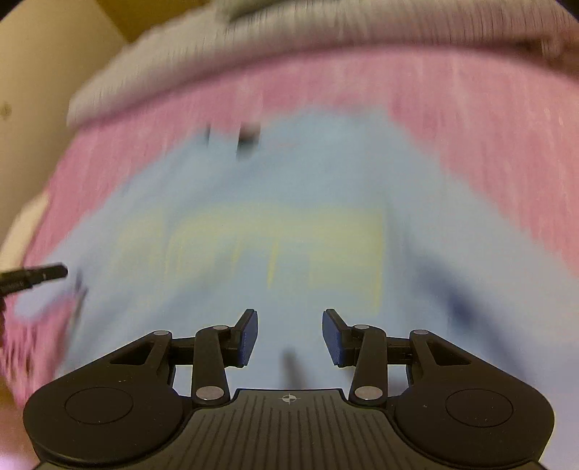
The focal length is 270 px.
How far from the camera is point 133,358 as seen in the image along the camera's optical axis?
73 millimetres

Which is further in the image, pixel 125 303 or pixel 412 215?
pixel 125 303

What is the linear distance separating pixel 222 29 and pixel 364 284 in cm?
52.5

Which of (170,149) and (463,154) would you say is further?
(170,149)

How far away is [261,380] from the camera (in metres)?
0.165

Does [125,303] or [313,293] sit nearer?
[313,293]

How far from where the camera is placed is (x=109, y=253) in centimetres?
30.9

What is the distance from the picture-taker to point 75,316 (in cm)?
28.2

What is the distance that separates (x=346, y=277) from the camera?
190 millimetres

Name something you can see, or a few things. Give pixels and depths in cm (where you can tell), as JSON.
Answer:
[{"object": "cream wall", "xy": [36, 72]}, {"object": "pink cover", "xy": [470, 119], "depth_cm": 20.8}, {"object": "dark tag", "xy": [248, 135], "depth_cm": 31.2}]

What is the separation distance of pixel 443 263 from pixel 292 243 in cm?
12.0

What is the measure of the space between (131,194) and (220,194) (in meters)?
0.178

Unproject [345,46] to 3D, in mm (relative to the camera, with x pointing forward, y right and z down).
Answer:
(347, 113, -349)

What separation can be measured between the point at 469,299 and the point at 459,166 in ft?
0.406

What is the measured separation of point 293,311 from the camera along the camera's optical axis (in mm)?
191

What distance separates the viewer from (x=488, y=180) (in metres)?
0.177

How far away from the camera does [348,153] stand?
0.797 feet

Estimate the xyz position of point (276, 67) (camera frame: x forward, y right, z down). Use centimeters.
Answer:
(38.0, -0.5, -31.6)
